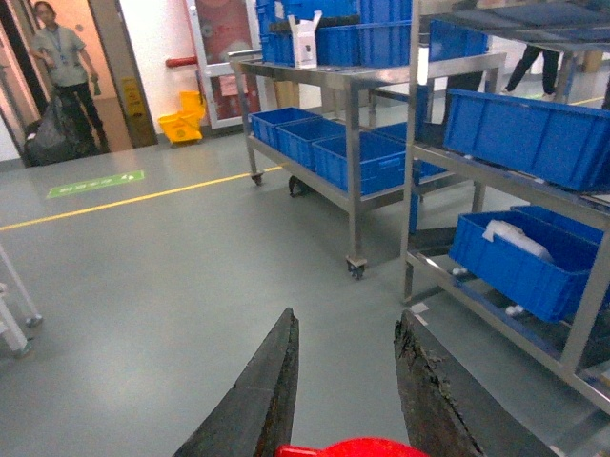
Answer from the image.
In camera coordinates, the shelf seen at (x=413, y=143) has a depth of 126 centimetres.
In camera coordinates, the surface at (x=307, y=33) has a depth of 181 centimetres.
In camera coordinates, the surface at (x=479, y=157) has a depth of 110 centimetres.
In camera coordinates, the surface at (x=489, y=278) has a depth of 125 centimetres.
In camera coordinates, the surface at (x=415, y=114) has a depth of 120 centimetres.
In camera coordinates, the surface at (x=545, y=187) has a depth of 91 centimetres.
